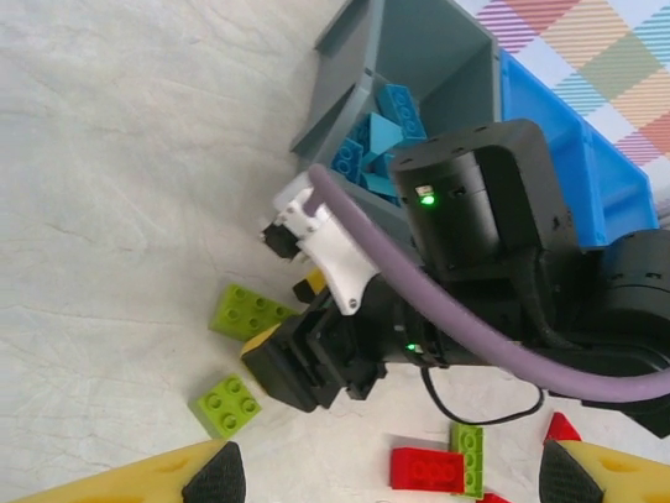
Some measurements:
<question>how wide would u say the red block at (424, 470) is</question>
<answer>Approx. 3.0 centimeters.</answer>
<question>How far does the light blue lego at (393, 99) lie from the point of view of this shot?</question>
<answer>Approx. 50.8 centimeters.</answer>
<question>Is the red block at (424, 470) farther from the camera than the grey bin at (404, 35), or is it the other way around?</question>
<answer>The grey bin.</answer>
